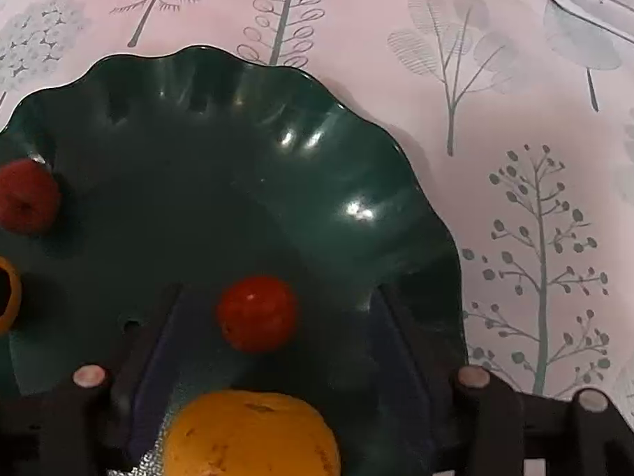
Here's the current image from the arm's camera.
Question: Give me the width of the small red tomato at column 256, row 311, please. (in inches)
Answer: 1.1

Question: Could you tell me how far apart the dark green plate at column 206, row 169 and the small red tomato at column 256, row 311 really are? (in inches)
Answer: 2.7

